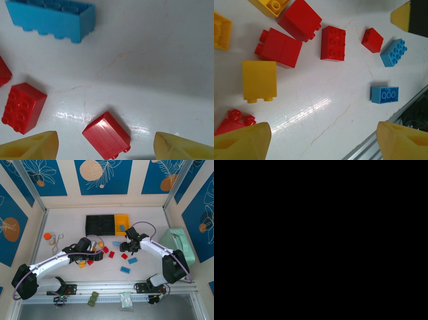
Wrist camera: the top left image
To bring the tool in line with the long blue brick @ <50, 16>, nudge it left.
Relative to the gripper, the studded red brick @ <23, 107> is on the left.
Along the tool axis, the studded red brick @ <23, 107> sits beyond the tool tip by five centimetres.
